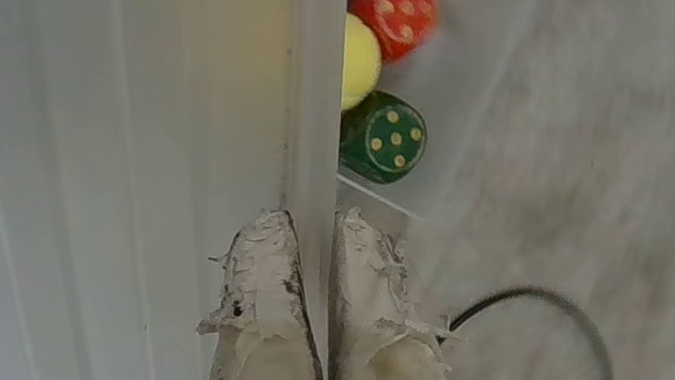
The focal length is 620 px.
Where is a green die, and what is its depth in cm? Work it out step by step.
Location: (381, 125)
Opposite edges: (362, 176), (400, 99)
Apparent size = √((400 − 362)² + (176 − 99)²) = 86 px
Physical size ≈ 6.0 cm
Depth = focal length × physical size / apparent size = 620 × 6.0 / 86 = 43.3 cm
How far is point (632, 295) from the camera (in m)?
0.58
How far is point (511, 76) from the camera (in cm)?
51.6
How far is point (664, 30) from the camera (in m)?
0.55
